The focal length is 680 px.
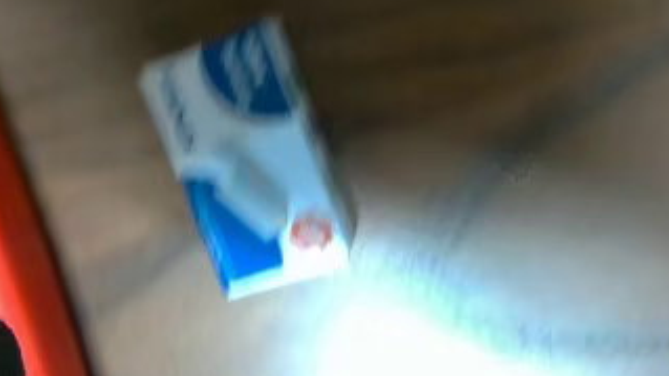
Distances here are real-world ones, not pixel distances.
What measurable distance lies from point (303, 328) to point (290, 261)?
26mm

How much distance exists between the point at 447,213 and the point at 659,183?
0.047 m

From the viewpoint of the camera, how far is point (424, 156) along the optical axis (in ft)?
0.508

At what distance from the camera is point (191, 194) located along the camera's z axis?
0.148 metres

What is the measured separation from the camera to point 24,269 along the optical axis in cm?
15.6

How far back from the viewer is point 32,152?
167mm

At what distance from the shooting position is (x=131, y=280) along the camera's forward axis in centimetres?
17.0

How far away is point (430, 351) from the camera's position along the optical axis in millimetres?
163

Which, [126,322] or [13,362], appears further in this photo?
[126,322]

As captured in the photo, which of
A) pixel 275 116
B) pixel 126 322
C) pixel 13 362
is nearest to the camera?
pixel 13 362

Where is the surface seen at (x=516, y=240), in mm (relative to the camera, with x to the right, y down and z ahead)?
(41, 12, 155)

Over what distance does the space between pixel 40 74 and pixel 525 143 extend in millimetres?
116

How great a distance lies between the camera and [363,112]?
0.155 metres

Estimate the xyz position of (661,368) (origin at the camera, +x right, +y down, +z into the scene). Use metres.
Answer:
(0.074, 0.041, 0.156)

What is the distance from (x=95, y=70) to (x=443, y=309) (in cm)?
10.0

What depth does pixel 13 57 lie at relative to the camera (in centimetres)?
16.4

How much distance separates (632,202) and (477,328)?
1.77 inches

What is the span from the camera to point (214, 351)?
0.170m

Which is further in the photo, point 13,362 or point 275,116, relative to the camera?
point 275,116

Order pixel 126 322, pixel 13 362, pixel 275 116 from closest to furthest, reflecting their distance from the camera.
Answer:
pixel 13 362 < pixel 275 116 < pixel 126 322

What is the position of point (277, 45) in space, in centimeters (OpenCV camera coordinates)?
(-1.2, -3.0, 14.2)

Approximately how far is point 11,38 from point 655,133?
0.151 m

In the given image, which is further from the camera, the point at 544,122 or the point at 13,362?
the point at 544,122
